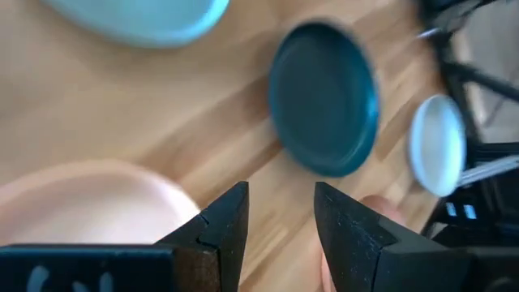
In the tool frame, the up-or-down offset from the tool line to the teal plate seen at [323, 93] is 0.4 centimeters up.
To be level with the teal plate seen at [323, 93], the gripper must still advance 26.1 centimeters.
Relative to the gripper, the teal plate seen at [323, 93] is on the right.
